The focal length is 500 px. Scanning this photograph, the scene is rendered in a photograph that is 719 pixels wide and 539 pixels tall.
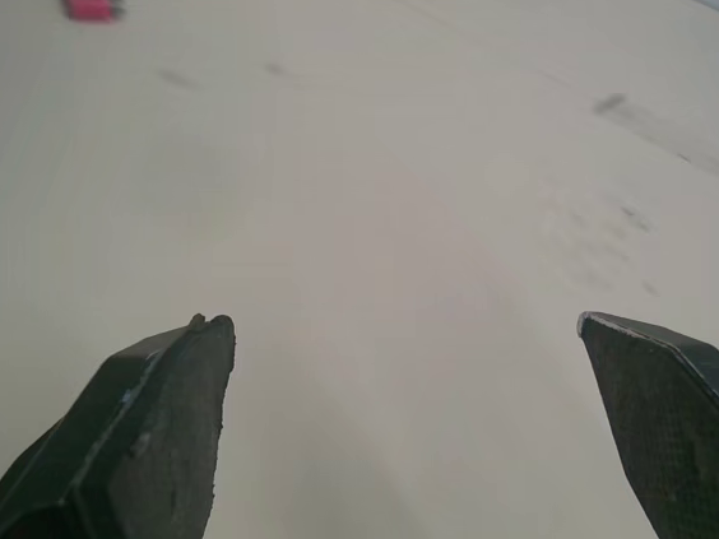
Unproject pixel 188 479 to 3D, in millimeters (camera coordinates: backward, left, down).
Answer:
(-72, 25, 30)

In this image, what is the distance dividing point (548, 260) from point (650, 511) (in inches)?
6.31

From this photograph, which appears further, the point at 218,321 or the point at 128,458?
the point at 218,321

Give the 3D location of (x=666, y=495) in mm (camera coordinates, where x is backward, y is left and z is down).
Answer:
(-69, -44, 33)

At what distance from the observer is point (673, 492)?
67 millimetres

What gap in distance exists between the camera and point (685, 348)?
0.068 meters

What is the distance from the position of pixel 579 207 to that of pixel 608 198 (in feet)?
0.088

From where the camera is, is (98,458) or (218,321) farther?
(218,321)

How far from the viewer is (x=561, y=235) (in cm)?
23.8

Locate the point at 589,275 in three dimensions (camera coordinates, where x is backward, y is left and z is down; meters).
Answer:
(-0.224, -0.105, 0.003)

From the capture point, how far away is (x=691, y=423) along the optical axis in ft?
0.209

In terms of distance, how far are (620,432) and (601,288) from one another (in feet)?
0.498

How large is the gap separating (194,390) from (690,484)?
7.2 cm

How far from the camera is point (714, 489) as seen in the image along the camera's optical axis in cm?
5.9

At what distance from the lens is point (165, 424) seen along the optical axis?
0.066 meters

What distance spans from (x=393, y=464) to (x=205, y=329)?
0.236 ft

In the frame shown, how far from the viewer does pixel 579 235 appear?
0.792ft

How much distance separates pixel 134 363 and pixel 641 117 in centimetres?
37.9

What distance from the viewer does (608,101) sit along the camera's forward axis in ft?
1.132

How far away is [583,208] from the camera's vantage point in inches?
10.13
